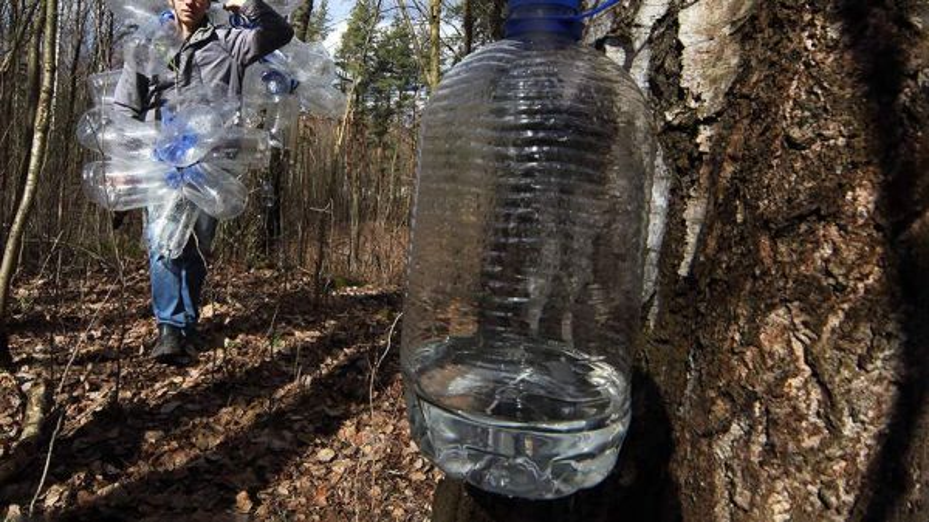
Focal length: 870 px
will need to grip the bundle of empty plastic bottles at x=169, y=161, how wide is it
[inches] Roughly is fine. Probably around 32 inches.
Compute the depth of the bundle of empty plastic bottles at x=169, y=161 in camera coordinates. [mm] 3629 millimetres, roughly.
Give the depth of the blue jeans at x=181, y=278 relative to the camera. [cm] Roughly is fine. About 382 centimetres.
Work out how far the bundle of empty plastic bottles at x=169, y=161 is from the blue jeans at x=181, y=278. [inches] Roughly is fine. It comes to 21 inches.
